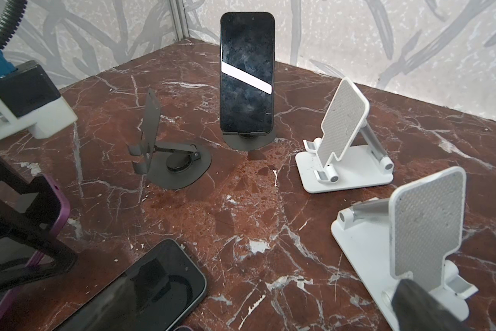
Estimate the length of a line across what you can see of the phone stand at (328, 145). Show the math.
Physical size ≈ 10.0 cm
Edge pixels: (295, 159), (370, 129)
Size in pixels = √((370 − 295)² + (159 − 129)²) = 81 px
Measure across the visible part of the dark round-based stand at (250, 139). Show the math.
Physical size ≈ 7.3 cm
Edge pixels: (226, 143), (275, 137)
Size in pixels = √((275 − 226)² + (143 − 137)²) = 49 px
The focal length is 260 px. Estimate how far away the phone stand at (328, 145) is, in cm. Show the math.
Depth = focal length × physical size ÷ size in pixels = 260 × 10.0 ÷ 81 = 32.1 cm
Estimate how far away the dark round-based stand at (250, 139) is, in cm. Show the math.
Depth = focal length × physical size ÷ size in pixels = 260 × 7.3 ÷ 49 = 38.7 cm
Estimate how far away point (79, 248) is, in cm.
27.0
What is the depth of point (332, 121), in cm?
30.5
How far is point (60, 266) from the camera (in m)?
0.207
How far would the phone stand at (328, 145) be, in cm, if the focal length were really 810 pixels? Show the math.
Depth = focal length × physical size ÷ size in pixels = 810 × 10.0 ÷ 81 = 100.0 cm
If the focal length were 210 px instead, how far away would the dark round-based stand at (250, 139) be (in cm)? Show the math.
Depth = focal length × physical size ÷ size in pixels = 210 × 7.3 ÷ 49 = 31.3 cm
